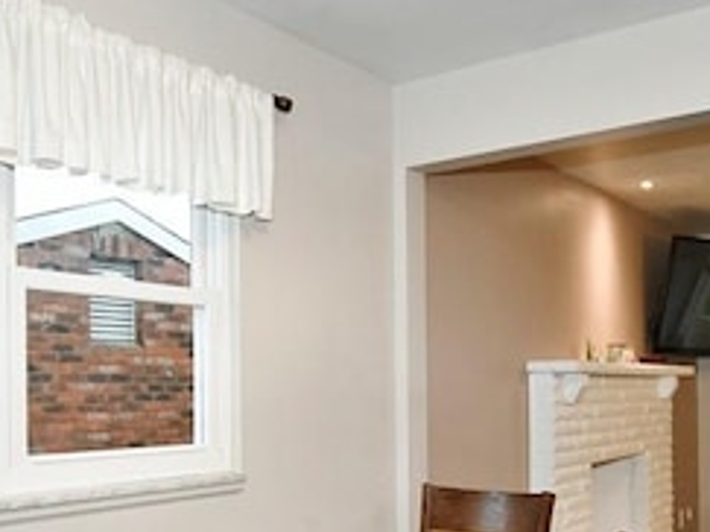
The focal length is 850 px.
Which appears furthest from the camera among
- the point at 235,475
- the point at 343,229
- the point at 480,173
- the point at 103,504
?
the point at 480,173

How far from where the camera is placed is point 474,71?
3117 millimetres

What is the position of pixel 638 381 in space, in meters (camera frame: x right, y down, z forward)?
(1.59, 0.66, 4.70)

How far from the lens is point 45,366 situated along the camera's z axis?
211 cm

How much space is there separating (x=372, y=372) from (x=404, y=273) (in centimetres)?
41

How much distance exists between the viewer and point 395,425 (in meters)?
3.15

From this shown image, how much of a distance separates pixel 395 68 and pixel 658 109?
943 millimetres

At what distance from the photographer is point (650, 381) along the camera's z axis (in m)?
4.85

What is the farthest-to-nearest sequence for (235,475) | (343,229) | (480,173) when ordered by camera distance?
(480,173), (343,229), (235,475)

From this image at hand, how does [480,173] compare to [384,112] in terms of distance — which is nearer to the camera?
[384,112]

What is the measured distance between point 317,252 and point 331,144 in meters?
0.39

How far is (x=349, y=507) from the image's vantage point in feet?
9.46

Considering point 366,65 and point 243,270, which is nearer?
point 243,270

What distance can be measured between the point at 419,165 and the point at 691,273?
3.17 metres

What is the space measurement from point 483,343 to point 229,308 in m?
1.52

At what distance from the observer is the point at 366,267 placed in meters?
3.10

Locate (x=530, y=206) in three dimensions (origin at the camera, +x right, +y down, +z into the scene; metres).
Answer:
(0.87, -0.28, 4.26)

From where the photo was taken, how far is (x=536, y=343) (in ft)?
13.8

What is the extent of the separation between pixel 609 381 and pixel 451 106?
6.36 feet

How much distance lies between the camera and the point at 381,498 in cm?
304

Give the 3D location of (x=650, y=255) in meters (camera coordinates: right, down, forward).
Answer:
(2.07, -0.05, 6.00)

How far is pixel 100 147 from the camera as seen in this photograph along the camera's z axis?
214 cm

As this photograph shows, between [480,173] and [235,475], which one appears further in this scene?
[480,173]
